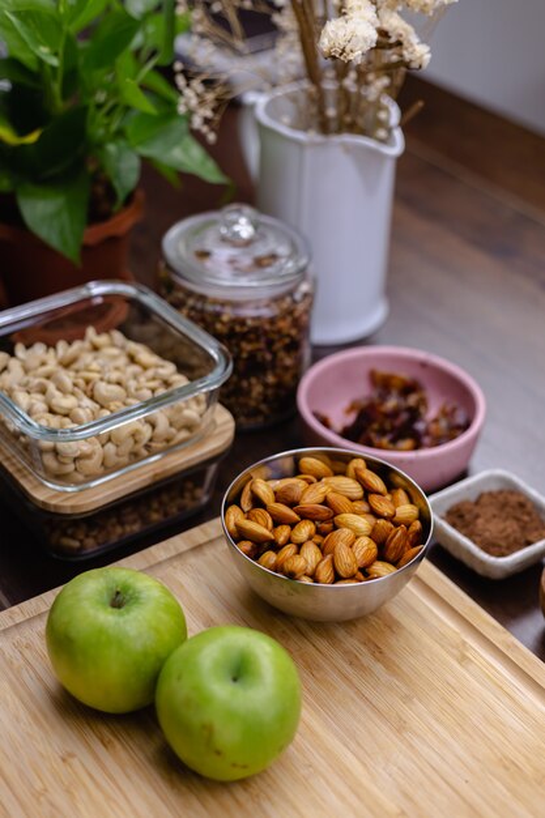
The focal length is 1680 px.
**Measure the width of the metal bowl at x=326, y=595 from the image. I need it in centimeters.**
Approx. 11.6 centimeters

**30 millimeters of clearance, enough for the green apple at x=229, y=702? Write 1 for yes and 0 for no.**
0

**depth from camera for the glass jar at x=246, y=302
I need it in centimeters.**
Approx. 114.8 centimeters

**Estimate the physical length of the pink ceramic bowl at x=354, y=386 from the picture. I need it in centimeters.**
Approx. 13.2 centimeters

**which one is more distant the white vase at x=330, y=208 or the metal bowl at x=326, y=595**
The white vase

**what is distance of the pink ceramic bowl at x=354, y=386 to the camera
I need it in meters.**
Approx. 1.213 meters

